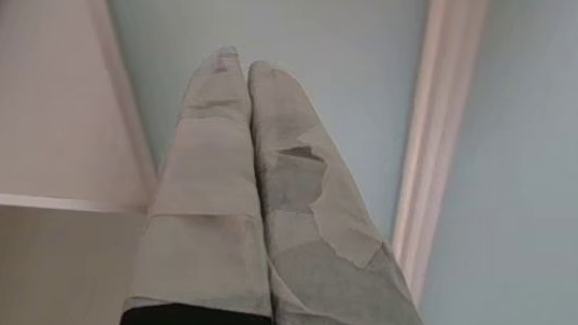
the spot at (573, 200) vs the spot at (507, 99) farther - The spot at (573, 200)
the spot at (531, 79) vs the spot at (533, 166) farther - The spot at (533, 166)
the spot at (419, 163) distance from lens - 39.2 centimeters
true distance the spot at (510, 140) to the spot at (419, 163) - 4.9 centimeters
